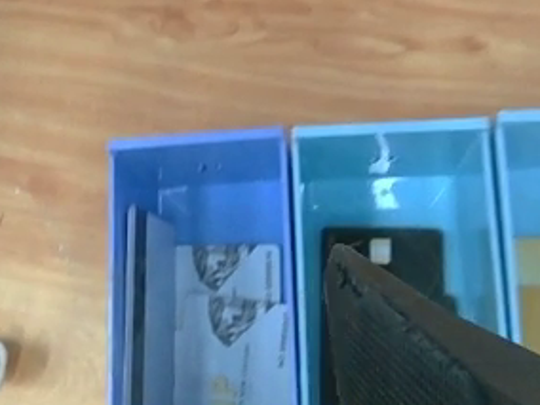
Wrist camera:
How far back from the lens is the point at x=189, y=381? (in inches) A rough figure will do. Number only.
15
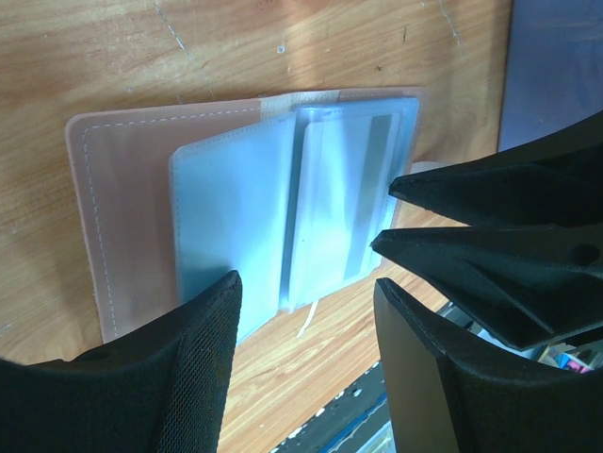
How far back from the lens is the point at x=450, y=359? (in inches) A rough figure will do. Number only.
3
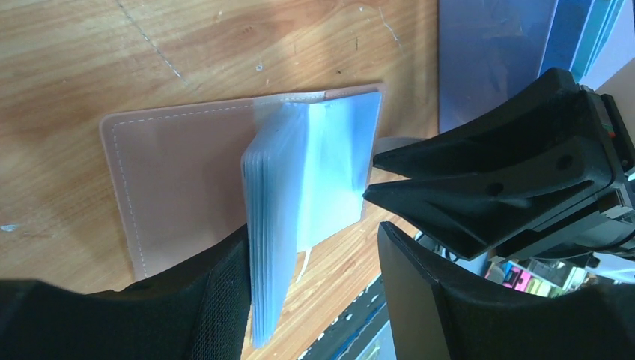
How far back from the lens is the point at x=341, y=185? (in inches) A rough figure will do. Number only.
9
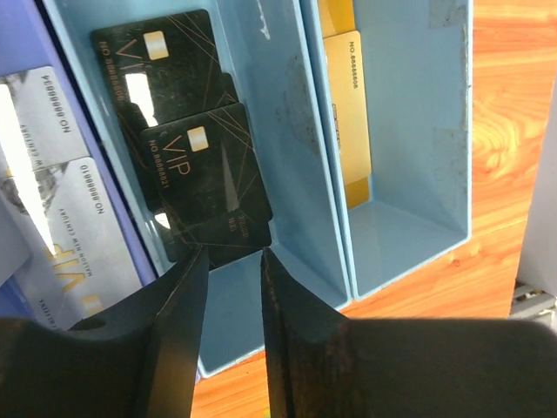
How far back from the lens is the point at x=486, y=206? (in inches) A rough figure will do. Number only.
12
